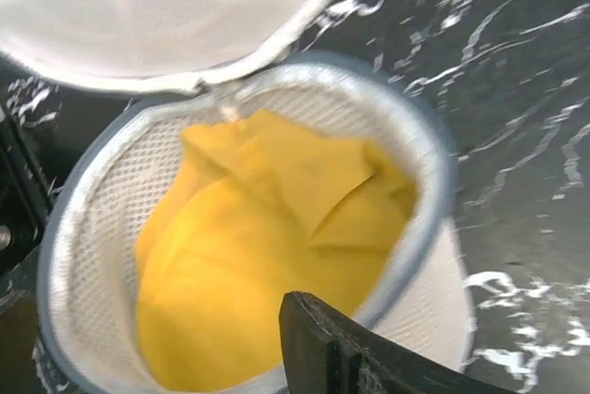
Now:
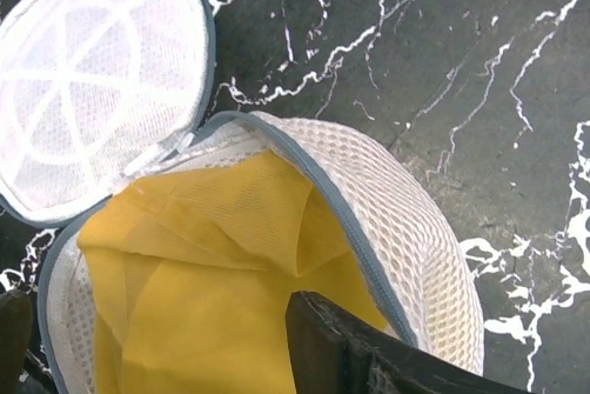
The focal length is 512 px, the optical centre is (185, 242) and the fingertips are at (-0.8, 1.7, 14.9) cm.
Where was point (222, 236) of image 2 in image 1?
[275, 181]
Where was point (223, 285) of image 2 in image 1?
[259, 219]
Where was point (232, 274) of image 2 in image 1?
[268, 213]
